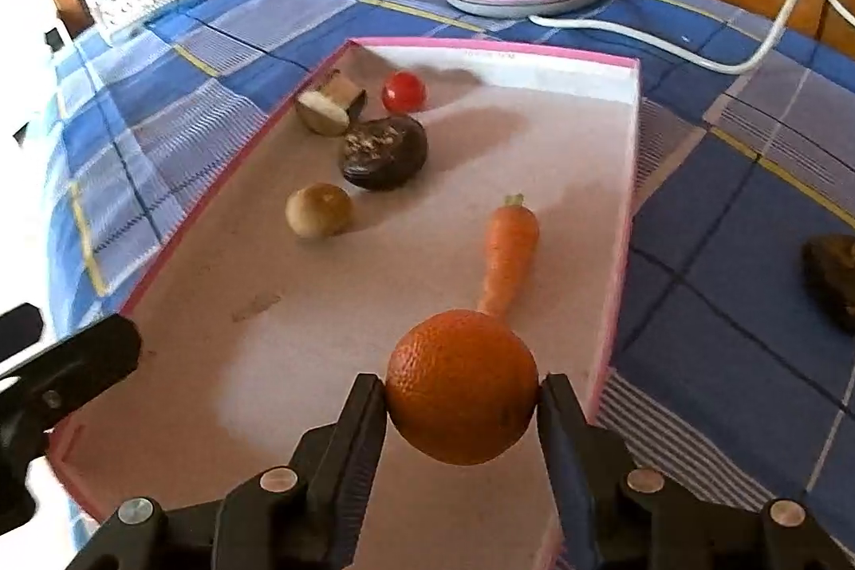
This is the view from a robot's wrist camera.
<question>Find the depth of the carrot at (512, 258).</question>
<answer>Approx. 18.3 centimetres.</answer>
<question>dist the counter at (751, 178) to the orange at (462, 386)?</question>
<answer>Approx. 20.4 centimetres.</answer>
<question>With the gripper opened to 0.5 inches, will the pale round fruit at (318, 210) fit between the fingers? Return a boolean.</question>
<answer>False</answer>
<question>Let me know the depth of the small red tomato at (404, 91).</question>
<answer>Approx. 26.2 centimetres.</answer>
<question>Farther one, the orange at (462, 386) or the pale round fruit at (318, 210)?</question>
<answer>The pale round fruit.</answer>
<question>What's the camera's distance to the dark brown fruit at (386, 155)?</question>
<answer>Approx. 21.9 centimetres.</answer>
